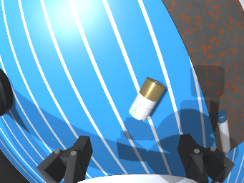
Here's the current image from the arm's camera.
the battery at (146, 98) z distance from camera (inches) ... 6.2
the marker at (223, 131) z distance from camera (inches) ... 7.0
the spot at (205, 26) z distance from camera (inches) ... 5.6
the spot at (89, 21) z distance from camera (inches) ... 6.1
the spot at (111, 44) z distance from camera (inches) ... 6.4
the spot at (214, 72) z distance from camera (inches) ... 6.5
